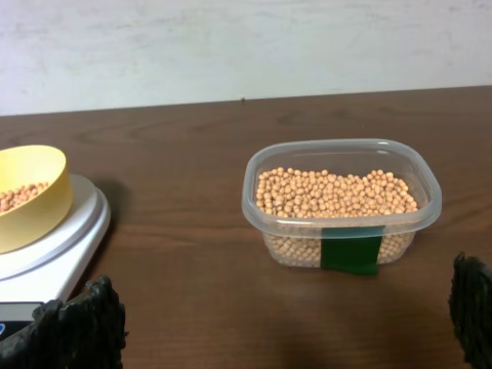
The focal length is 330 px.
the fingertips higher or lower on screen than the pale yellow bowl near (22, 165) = lower
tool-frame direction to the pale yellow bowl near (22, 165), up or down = down
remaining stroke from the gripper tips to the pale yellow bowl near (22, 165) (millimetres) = 241
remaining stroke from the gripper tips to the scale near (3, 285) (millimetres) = 142
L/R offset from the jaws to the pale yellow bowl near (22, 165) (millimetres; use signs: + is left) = 260
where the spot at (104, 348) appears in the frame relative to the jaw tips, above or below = below
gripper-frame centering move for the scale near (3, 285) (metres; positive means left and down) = [0.23, 0.12]
